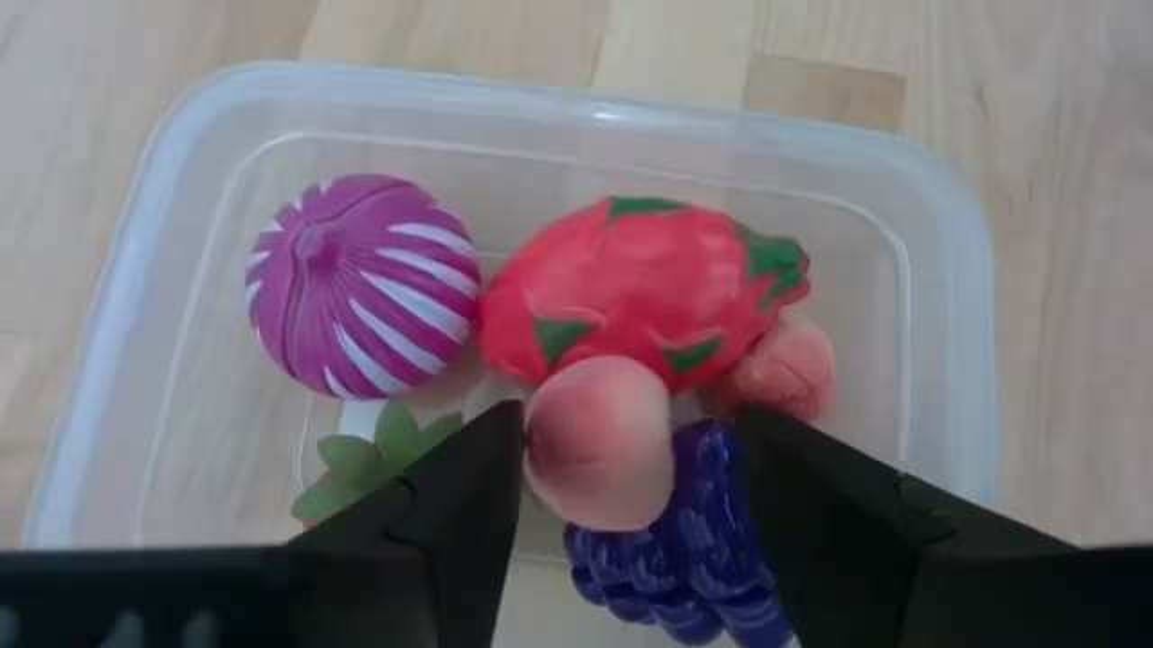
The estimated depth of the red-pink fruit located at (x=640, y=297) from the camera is 11.8 cm.
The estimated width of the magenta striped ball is 5.2 cm.
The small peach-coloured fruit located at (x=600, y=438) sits 10.5 cm from the camera.
